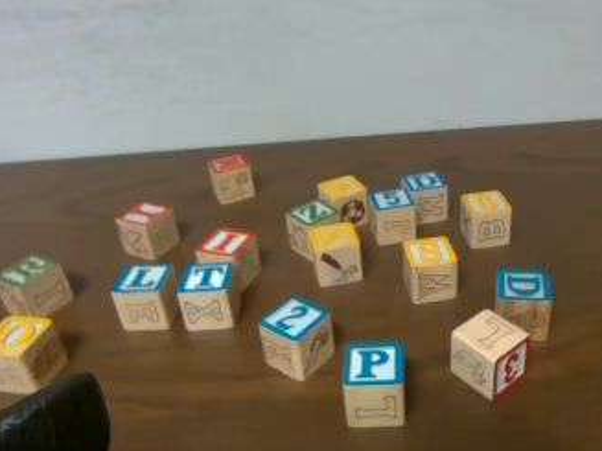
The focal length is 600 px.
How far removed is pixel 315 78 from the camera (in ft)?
1.949

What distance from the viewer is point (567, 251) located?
1.328ft

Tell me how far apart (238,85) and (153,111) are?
0.088m

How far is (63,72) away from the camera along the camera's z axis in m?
0.605

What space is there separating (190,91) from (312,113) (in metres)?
0.119

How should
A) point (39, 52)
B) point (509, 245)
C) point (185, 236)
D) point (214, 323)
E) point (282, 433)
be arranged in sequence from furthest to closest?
1. point (39, 52)
2. point (185, 236)
3. point (509, 245)
4. point (214, 323)
5. point (282, 433)

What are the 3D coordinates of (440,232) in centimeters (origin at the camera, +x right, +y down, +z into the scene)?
(10.7, 0.6, 44.5)

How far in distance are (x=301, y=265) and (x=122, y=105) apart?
0.961 ft

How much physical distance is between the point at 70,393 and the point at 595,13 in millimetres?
602

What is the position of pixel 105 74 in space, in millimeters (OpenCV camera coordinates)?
(-182, -145, 603)

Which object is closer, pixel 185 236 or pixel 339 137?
pixel 185 236

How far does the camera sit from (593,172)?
0.497 meters

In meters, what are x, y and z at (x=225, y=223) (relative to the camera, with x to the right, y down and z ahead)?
(-0.058, -0.002, 0.499)

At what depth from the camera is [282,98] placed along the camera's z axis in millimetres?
607

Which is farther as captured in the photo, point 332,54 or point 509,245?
point 332,54

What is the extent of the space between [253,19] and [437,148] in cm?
21.3

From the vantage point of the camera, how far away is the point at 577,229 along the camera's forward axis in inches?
16.76

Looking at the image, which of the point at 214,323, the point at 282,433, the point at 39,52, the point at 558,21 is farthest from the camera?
the point at 39,52

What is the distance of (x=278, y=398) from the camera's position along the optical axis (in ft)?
1.086

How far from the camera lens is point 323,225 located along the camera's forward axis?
16.64 inches

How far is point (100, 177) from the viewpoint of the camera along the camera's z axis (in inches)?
23.67

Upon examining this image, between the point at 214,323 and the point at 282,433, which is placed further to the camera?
the point at 214,323

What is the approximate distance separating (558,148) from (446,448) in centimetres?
36.4
